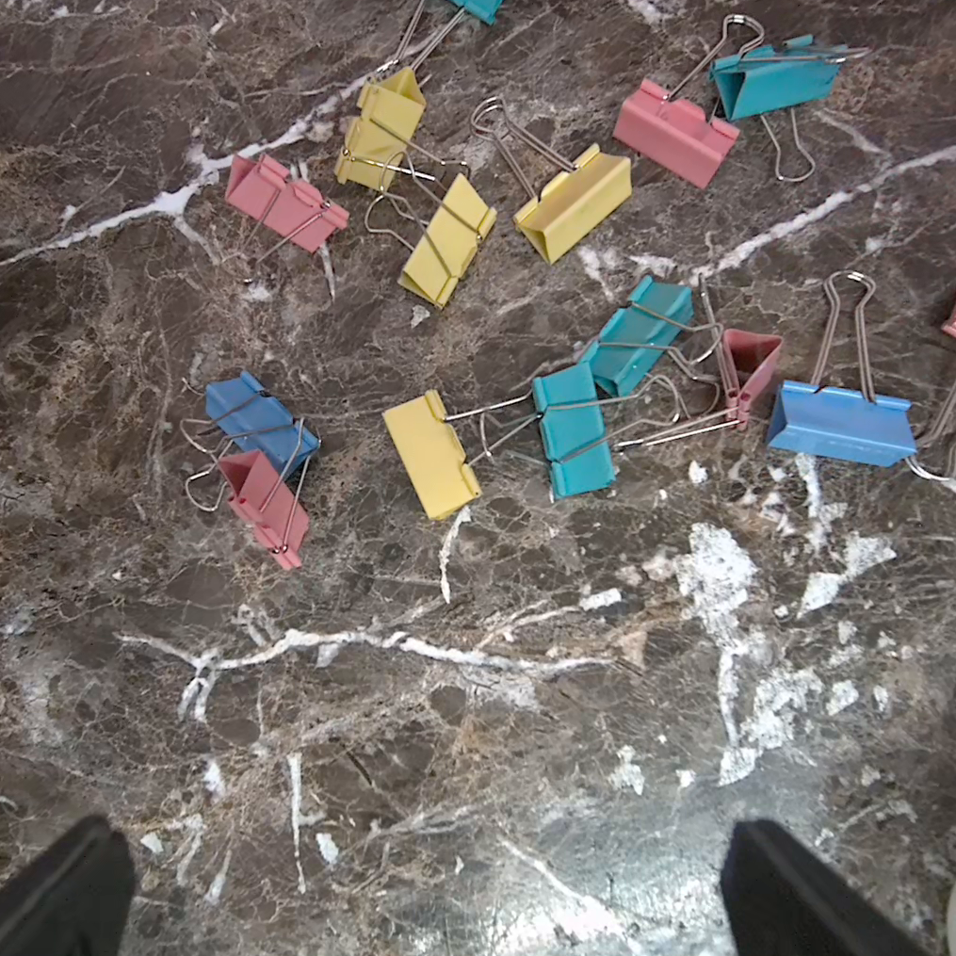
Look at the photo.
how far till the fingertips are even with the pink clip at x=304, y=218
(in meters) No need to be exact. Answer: 0.26 m more.
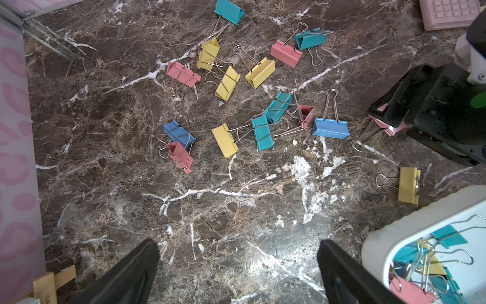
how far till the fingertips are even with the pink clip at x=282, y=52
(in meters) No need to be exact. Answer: 0.27 m more.
